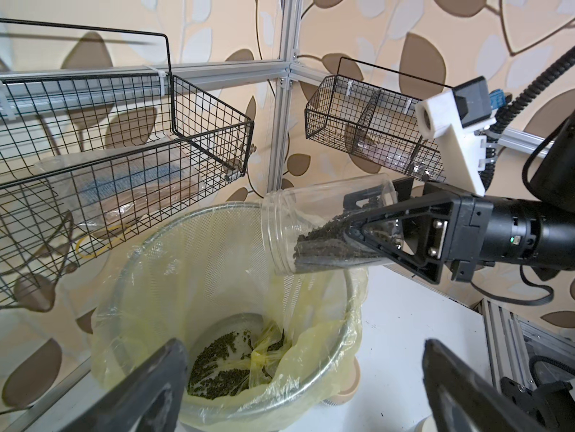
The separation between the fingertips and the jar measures 13.5 cm.
